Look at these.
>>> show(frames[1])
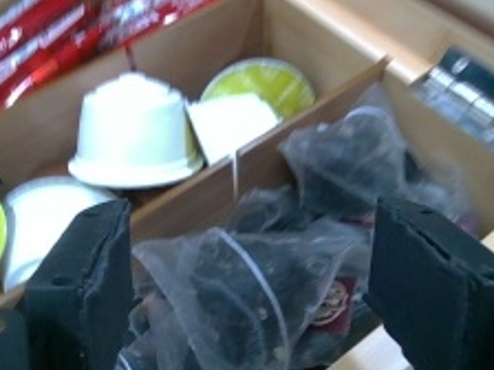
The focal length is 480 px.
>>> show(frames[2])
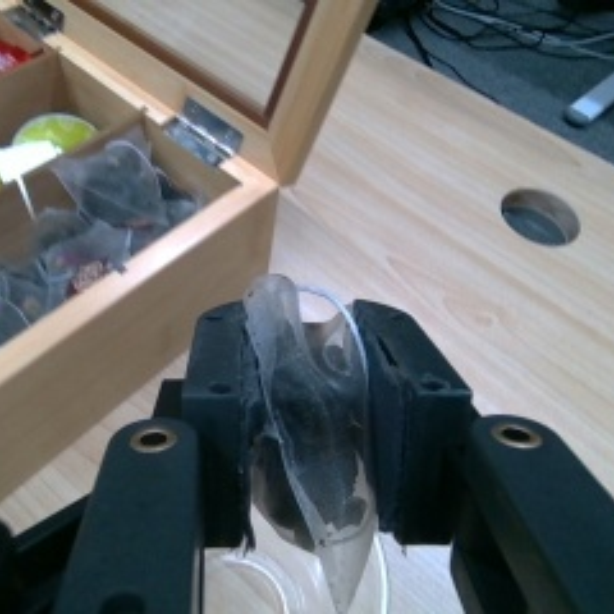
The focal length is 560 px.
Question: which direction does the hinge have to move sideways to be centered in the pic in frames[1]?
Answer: left

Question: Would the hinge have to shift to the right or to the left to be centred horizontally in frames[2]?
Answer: right

